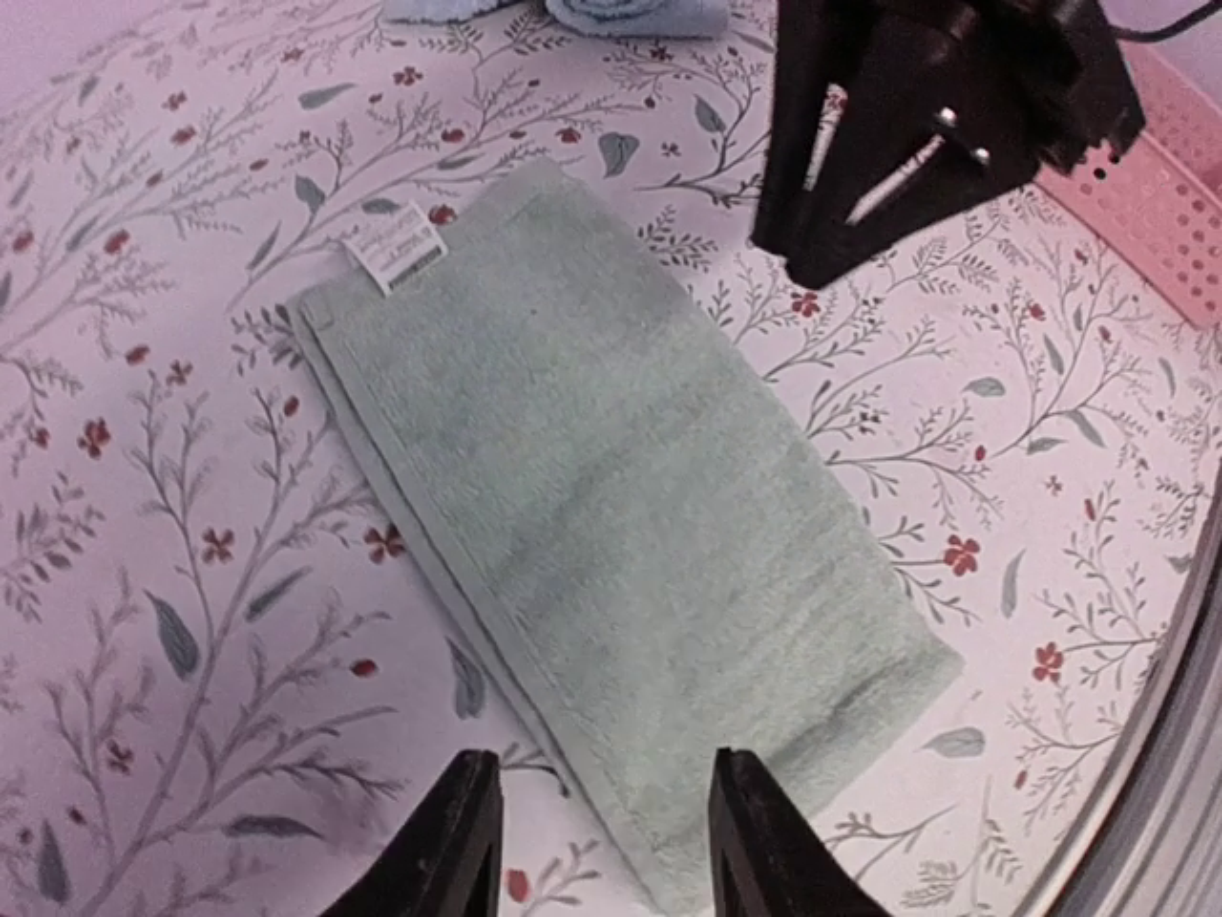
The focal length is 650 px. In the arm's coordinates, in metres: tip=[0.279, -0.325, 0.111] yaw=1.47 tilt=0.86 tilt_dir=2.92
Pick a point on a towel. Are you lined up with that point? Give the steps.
Towel: pixel (652, 562)
Spot straight below the gripper: (561, 746)
Gap right in the picture ≈ 0.028 m
Gap up in the picture ≈ 0.060 m
Picture right, in the arm's axes = (cos(yaw), sin(yaw)) = (cos(1.47), sin(1.47)) = (0.101, 0.995)
Picture up, in the arm's axes = (-sin(yaw), cos(yaw)) = (-0.995, 0.101)
Move = gap right * picture right + gap up * picture up = 0.028 * (0.101, 0.995) + 0.060 * (-0.995, 0.101) = (-0.057, 0.034) m
New position = tip + move = (0.279, -0.325) + (-0.057, 0.034) = (0.222, -0.291) m
Length of the move = sqrt((-0.057)^2 + 0.034^2) = 0.066 m
Lined up (within 0.02 m)? 0.066 >= 0.02, so no
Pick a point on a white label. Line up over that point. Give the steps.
White label: pixel (401, 243)
Spot straight below the gripper: (561, 746)
Gap right in the picture ≈ -0.072 m
Gap up in the picture ≈ 0.189 m
Picture right, in the arm's axes = (cos(yaw), sin(yaw)) = (cos(1.47), sin(1.47)) = (0.101, 0.995)
Picture up, in the arm's axes = (-sin(yaw), cos(yaw)) = (-0.995, 0.101)
Move = gap right * picture right + gap up * picture up = -0.072 * (0.101, 0.995) + 0.189 * (-0.995, 0.101) = (-0.195, -0.053) m
New position = tip + move = (0.279, -0.325) + (-0.195, -0.053) = (0.084, -0.378) m
Length of the move = sqrt((-0.195)^2 + (-0.053)^2) = 0.202 m
Lined up to begin with (within 0.02 m)? 0.202 >= 0.02, so no
